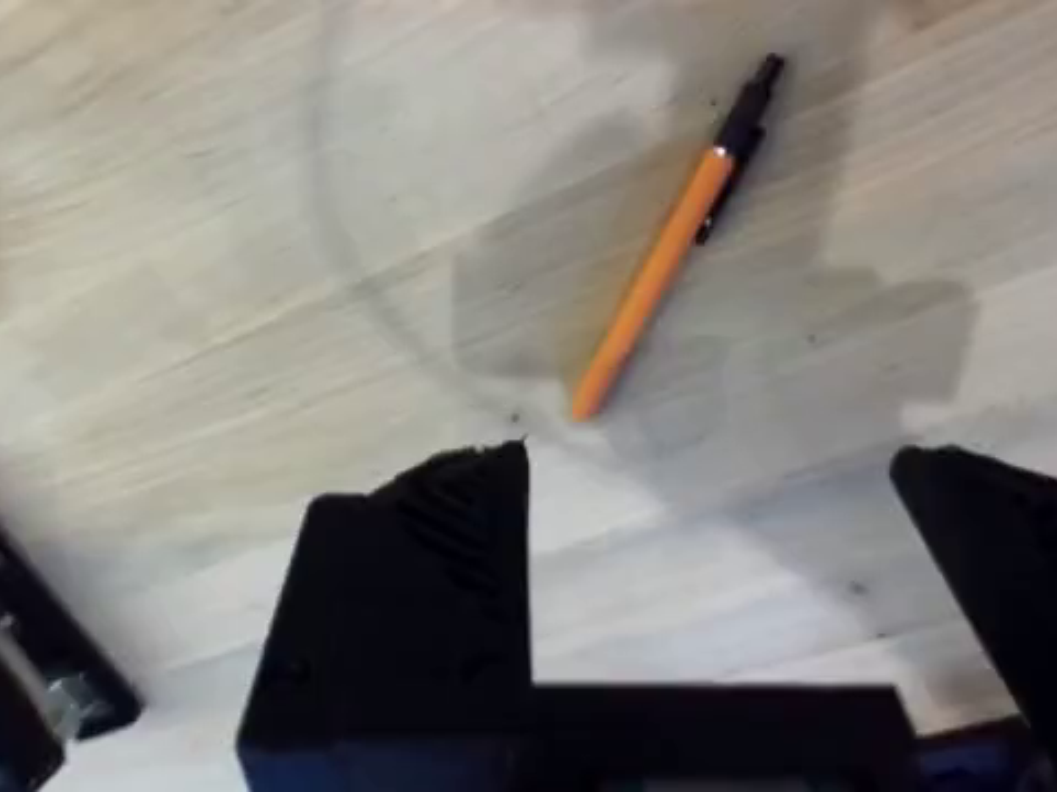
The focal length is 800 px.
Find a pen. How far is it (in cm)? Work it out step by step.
Location: (736, 146)
Edges: (578, 419), (783, 60)
Size in pixels = √((783 − 578)² + (419 − 60)²) = 413 px
Real size ≈ 14.4 cm
Depth = focal length × real size ÷ size in pixels = 800 × 14.4 ÷ 413 = 27.9 cm
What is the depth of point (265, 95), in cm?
29.0
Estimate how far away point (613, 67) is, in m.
0.270
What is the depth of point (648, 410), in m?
0.317
